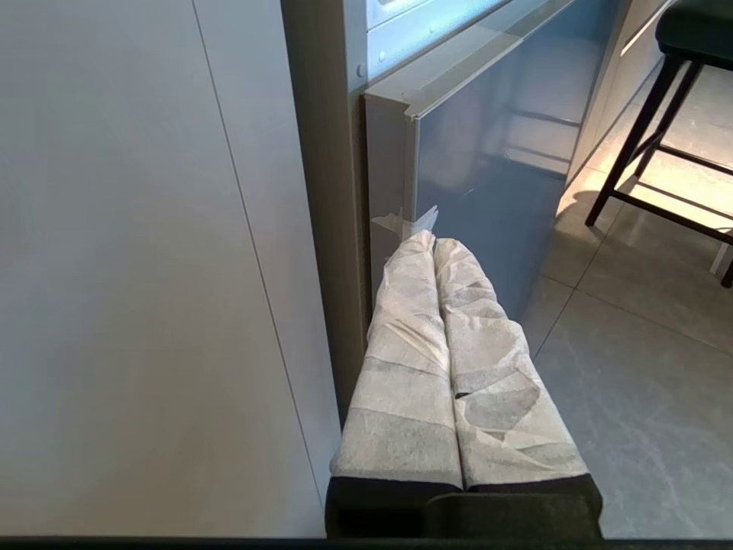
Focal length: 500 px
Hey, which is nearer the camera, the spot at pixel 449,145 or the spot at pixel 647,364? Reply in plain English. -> Closer: the spot at pixel 449,145
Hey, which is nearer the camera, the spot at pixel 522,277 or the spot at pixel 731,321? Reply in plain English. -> Closer: the spot at pixel 522,277
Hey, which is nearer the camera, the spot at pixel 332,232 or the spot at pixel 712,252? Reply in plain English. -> Closer: the spot at pixel 332,232
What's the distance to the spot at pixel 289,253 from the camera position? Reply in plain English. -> That's 44.0 cm.
